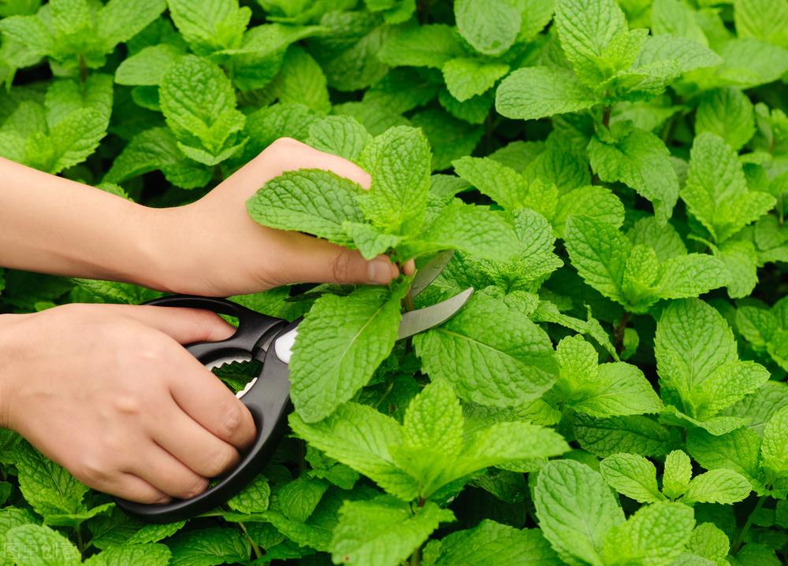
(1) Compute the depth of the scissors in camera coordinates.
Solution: 601mm.
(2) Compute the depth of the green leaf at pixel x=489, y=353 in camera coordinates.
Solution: 595mm.
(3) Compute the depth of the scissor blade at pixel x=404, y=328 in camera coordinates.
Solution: 610mm.
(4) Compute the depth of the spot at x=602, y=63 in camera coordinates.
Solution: 709mm.
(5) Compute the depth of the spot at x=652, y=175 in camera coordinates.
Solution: 722mm.
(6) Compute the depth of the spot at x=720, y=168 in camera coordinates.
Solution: 764mm.
